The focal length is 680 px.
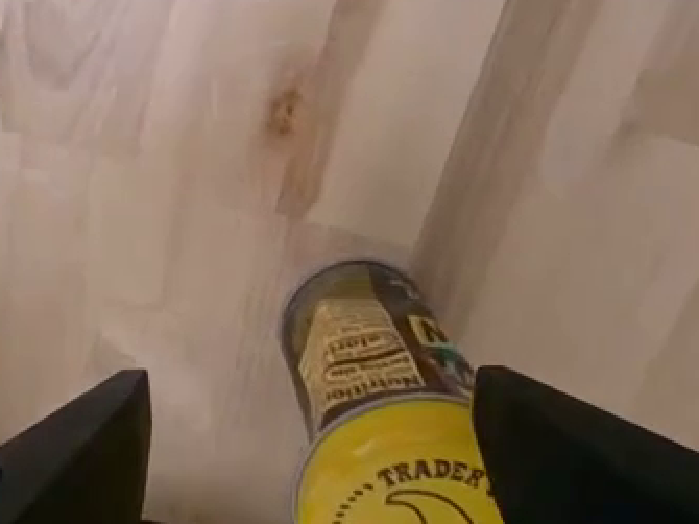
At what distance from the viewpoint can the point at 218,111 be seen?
0.668 ft

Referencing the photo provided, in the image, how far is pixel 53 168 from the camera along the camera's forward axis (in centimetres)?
20.0

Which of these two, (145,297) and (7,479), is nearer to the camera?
(7,479)

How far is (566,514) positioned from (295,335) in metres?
0.130

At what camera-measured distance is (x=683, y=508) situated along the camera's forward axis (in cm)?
6.7

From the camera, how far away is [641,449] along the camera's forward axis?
0.260 feet

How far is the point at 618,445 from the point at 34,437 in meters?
0.066

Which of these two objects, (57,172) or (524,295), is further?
(524,295)

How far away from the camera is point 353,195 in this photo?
21.7cm

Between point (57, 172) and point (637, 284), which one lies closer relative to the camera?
point (57, 172)

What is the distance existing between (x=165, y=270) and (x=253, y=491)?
8.9 centimetres

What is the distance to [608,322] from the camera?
24.3 centimetres

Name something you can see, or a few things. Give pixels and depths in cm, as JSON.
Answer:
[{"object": "yellow-lidded jar", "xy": [391, 466], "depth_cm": 12.4}]

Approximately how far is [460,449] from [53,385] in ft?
0.505

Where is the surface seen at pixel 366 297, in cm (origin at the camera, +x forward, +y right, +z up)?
(19.4, 0.4, -1.0)

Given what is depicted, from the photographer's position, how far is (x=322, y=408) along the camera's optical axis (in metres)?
0.146

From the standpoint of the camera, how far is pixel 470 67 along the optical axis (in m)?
0.212

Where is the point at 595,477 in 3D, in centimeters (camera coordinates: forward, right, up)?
(7.9, 2.7, -2.4)
